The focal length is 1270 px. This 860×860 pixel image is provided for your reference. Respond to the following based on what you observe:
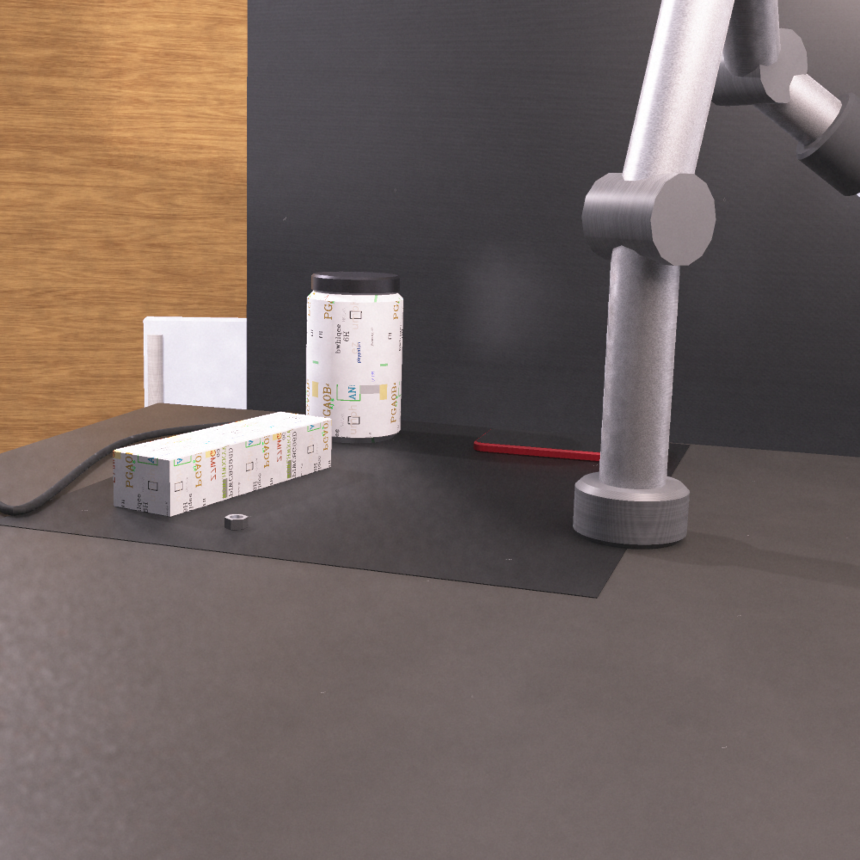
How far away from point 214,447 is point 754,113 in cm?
72.2

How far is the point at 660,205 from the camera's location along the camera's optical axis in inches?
28.86

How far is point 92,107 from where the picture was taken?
3.881 meters

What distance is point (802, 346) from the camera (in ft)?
4.294

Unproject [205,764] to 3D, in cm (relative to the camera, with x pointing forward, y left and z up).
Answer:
(47.2, 8.4, -12.4)

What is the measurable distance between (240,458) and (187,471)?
0.182 feet

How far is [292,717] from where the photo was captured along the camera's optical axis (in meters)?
0.516

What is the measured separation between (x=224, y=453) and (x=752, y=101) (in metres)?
0.480

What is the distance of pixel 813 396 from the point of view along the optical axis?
4.313 feet

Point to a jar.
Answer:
(355, 354)

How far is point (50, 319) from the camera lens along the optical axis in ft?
13.067

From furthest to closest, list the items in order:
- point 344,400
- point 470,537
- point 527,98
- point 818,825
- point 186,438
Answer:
point 527,98
point 344,400
point 186,438
point 470,537
point 818,825

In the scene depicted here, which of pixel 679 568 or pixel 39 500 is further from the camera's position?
pixel 39 500

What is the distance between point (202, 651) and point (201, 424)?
53.8 centimetres

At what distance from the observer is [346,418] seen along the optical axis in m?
1.063

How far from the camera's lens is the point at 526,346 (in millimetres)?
1386

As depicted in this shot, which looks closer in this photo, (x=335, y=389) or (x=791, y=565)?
(x=791, y=565)

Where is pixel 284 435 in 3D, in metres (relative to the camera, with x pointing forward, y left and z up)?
(0.917, 0.105, -0.004)

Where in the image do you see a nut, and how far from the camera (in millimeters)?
(236, 522), 791 millimeters
